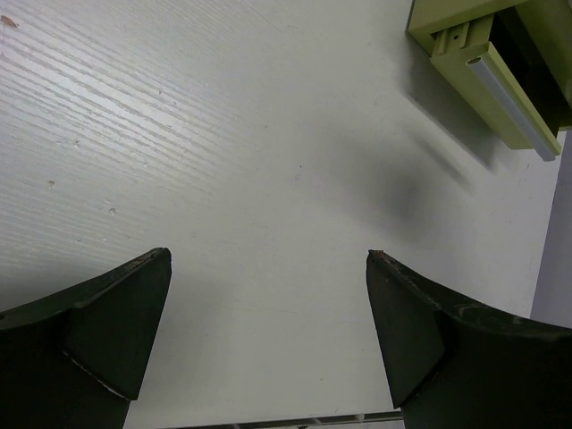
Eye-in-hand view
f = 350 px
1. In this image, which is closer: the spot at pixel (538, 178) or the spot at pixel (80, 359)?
the spot at pixel (80, 359)
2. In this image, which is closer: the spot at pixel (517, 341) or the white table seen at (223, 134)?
the spot at pixel (517, 341)
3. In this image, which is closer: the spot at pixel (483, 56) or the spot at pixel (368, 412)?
the spot at pixel (483, 56)
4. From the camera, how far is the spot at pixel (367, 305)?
35.9 centimeters
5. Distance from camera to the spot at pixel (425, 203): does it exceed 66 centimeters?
no
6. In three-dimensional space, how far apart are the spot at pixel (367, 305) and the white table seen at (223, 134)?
22.7 centimeters
